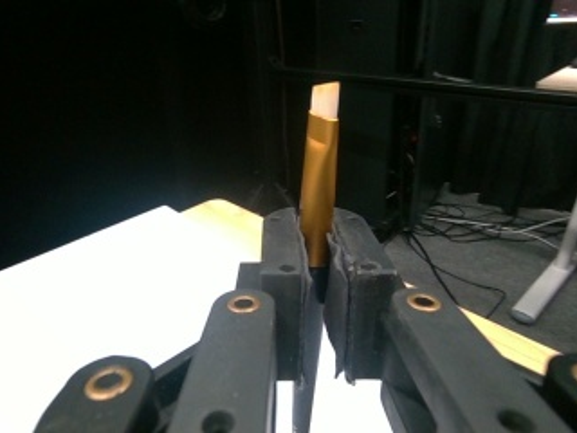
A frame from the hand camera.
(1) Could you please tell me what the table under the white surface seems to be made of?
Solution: Light-coloured wood
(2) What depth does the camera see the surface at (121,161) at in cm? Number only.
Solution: 121.4
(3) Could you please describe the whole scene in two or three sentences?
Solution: A dark gripper holds a brush with a gold-coloured ferrule and pale, slanted bristles upright above a white surface on a light wooden table. Behind it are dark curtains or panels and a horizontal black bar. On the right, tangled cables lie on a grey floor near a pale metal leg.
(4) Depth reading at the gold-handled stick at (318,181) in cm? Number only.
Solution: 9.4
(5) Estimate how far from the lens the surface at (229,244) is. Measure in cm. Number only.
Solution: 52.8
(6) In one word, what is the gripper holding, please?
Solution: Brush
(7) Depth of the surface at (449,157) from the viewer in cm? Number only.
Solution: 193.3
